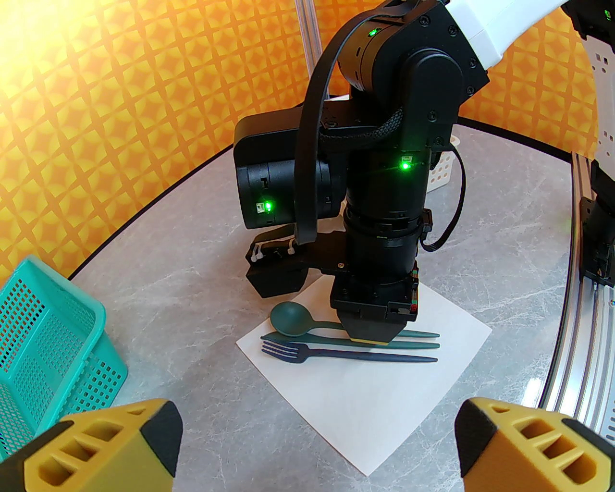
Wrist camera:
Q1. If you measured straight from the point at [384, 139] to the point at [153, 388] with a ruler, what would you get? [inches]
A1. 13.5 inches

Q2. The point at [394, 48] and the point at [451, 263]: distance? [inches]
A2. 11.9 inches

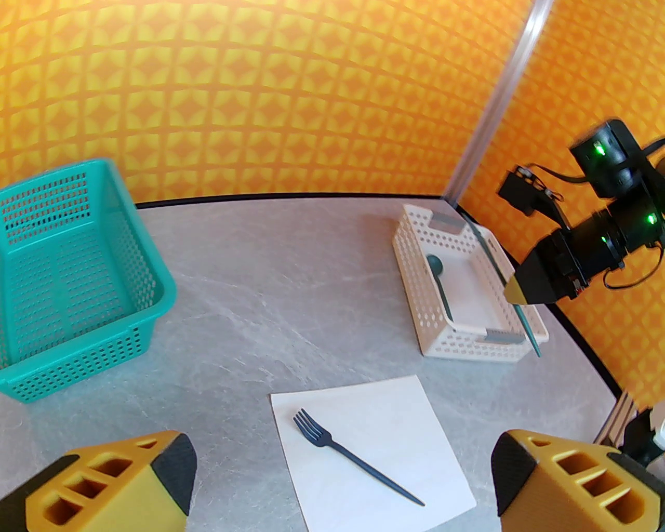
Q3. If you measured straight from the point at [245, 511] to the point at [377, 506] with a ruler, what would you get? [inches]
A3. 5.3 inches

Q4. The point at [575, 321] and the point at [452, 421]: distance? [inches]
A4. 20.7 inches

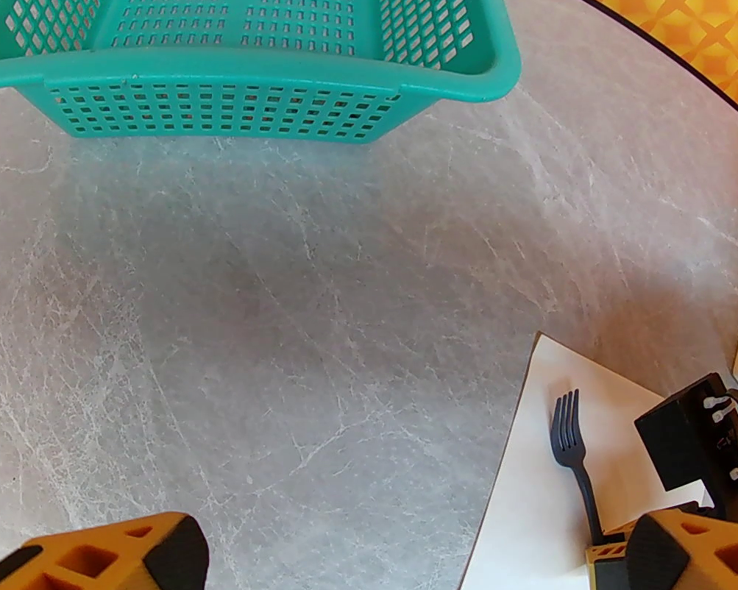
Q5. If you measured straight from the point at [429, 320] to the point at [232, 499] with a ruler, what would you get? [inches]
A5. 5.5 inches

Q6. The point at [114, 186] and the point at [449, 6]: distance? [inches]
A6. 8.1 inches

